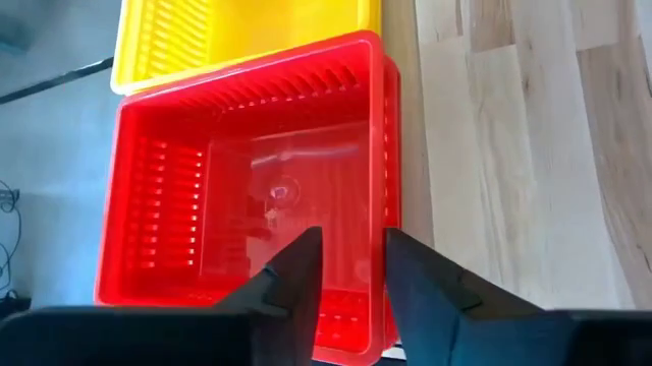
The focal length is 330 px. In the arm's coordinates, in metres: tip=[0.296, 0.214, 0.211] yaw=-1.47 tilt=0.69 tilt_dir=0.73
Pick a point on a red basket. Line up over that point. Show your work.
Red basket: pixel (222, 154)
Going straight down, the gripper lands at: (445, 247)
Error right in the image ≈ -0.130 m
Error up in the image ≈ 0.065 m
Image right, in the arm's axes = (cos(yaw), sin(yaw)) = (cos(-1.47), sin(-1.47)) = (0.101, -0.995)
Image up, in the arm's axes = (-sin(yaw), cos(yaw)) = (0.995, 0.101)
Move = error right × image right + error up × image up = -0.130 × (0.101, -0.995) + 0.065 × (0.995, 0.101) = (0.052, 0.136) m
Goal = tip + move = (0.296, 0.214) + (0.052, 0.136) = (0.348, 0.350) m
Length of the move = √(0.052² + 0.136²) = 0.146 m
Lined up already (within 0.02 m)? 0.146 ≥ 0.02, so no
